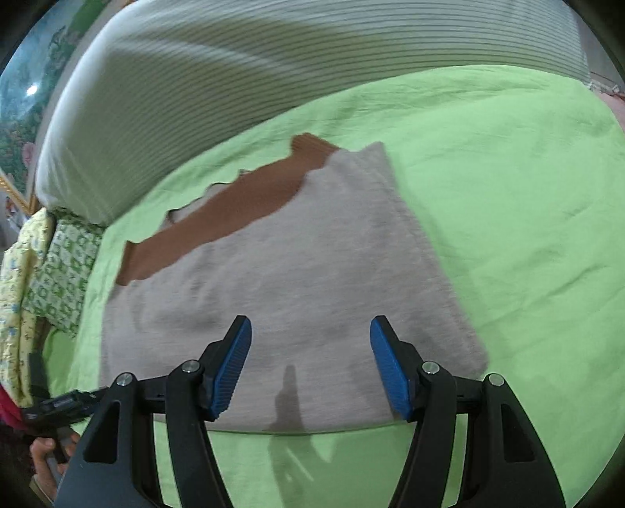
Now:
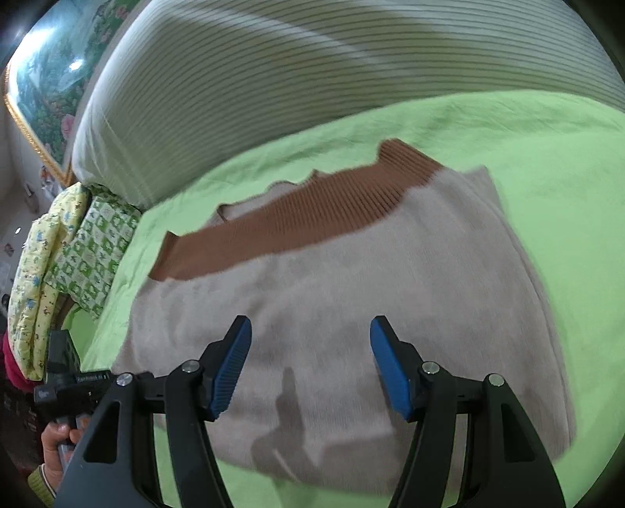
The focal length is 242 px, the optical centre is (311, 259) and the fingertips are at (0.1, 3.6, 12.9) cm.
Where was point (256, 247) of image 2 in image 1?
[198, 239]
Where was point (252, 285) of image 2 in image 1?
[195, 269]
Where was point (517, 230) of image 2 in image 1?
[410, 193]
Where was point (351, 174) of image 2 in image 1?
[268, 168]
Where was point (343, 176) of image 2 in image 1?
[263, 170]
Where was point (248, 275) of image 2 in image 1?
[192, 262]
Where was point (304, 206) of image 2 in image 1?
[233, 200]
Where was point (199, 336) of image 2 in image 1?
[158, 319]
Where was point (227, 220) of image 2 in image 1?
[175, 222]
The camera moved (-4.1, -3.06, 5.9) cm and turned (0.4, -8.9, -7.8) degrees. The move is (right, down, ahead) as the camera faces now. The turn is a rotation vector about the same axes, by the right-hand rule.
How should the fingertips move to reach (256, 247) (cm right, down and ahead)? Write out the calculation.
Same point in image 1: (198, 239)
Lens distortion: too large to triangulate
Depth ~ 26.0 cm
Right of the camera = (x - centre x) * depth / focal length = (256 - 311) * 26.0 / 242 = -5.9 cm
Down from the camera = (y - centre y) * depth / focal length = (247 - 259) * 26.0 / 242 = -1.3 cm
Offset = (right, down, depth) - fingertips = (-5.9, -1.3, 26.0) - (0.1, 3.6, 12.9) = (-6.0, -4.9, 13.1) cm
Between the fingers? no
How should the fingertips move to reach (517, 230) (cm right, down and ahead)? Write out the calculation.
Same point in image 1: (410, 193)
Lens distortion: too large to triangulate
Depth ~ 15.8 cm
Right of the camera ~ 18.7 cm
Down from the camera ~ -2.7 cm
Offset = (right, down, depth) - fingertips = (18.7, -2.7, 15.8) - (0.1, 3.6, 12.9) = (18.6, -6.3, 2.9) cm
Between the fingers? no
